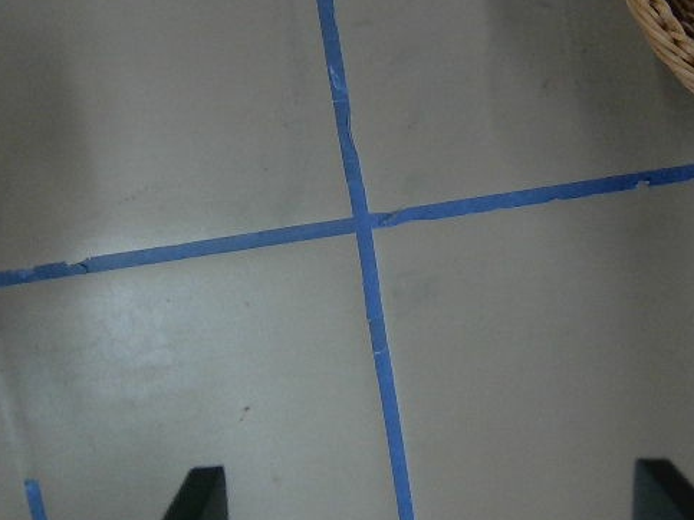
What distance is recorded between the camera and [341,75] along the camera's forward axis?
402mm

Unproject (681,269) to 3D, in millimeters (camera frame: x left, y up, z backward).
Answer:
(-212, -6, -414)

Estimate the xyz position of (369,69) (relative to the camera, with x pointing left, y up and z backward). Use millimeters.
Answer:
(-14, 115, -400)

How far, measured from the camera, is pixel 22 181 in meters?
0.423

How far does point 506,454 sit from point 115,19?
368 mm

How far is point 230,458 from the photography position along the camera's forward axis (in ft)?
1.481

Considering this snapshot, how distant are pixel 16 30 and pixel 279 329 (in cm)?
24.2

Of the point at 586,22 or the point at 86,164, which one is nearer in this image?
the point at 586,22

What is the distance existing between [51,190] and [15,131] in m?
0.041

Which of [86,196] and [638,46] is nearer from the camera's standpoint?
[638,46]

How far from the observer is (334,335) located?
1.419 feet

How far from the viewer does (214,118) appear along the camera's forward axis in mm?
410

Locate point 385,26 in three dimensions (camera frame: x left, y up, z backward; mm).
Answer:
(-23, 140, -395)

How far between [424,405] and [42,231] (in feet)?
0.877

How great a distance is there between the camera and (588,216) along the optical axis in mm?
411

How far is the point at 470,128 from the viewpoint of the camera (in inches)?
15.91

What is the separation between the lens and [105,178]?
42.0 cm

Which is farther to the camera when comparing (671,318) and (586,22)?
(671,318)

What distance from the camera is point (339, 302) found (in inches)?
16.86

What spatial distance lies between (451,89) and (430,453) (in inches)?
9.27

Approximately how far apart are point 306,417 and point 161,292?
0.124 m
